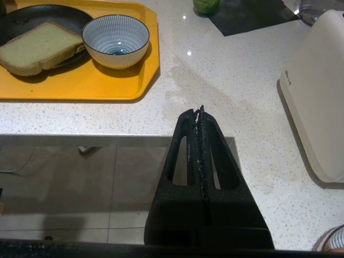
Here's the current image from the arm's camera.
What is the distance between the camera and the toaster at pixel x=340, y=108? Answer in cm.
29.6cm
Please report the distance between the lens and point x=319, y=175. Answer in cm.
33.5cm
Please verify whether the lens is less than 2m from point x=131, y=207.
yes
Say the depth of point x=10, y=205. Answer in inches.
42.1in
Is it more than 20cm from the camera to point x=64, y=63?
yes
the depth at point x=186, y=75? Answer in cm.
45.4cm
